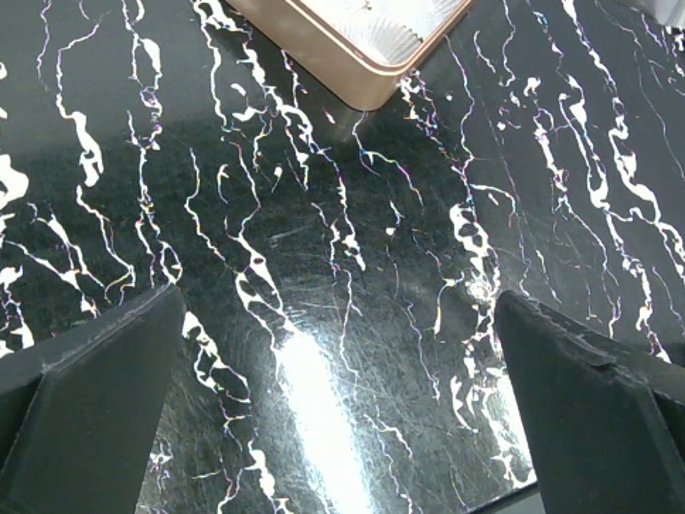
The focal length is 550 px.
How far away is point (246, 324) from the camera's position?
14.16 inches

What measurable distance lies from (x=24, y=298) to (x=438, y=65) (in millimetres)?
340

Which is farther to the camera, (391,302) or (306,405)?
(391,302)

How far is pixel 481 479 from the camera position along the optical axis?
0.376m

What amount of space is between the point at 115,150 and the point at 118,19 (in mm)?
100

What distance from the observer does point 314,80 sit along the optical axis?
1.346 feet

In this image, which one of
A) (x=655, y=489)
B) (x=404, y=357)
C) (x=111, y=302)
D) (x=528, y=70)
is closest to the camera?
(x=655, y=489)

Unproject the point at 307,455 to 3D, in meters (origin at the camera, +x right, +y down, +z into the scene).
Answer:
(-0.022, 0.125, 0.352)

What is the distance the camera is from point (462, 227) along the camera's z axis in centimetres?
41.4

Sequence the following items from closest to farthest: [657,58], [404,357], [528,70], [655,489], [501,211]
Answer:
[655,489], [404,357], [501,211], [528,70], [657,58]

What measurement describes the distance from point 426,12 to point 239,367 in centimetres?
29.1

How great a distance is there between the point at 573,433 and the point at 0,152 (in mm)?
366

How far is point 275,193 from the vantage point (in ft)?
1.258

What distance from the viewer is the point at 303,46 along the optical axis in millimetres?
387

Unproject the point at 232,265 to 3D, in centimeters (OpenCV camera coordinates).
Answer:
(-7.2, 0.5, 36.6)

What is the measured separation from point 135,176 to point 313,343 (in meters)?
0.161

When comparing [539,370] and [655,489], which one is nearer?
[655,489]

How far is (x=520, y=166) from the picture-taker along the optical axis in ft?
1.440

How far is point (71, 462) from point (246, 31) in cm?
37.4

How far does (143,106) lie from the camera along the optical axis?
37.3 cm

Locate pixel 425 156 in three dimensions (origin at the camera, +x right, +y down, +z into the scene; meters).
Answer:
(0.063, -0.077, 0.419)

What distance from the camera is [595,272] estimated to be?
0.435 metres

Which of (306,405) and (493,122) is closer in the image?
(306,405)
